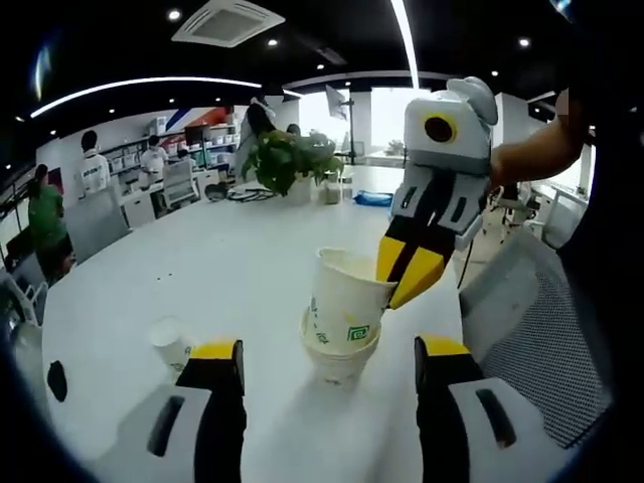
[request] What's the difference between how far the white table near (231, 262) is and how far the green logo near (358, 333) is from the camera (millimetres)? Roughly is fine.
[reply] around 316 mm
[request] At what distance from the camera does the potted plant near (290, 161) appear (millimetres)? Roughly is fine.
[reply] around 701 mm
[request] What's the distance to the point at (347, 213) from the camera position (millimetres)? Roughly is fine.
[reply] around 732 mm
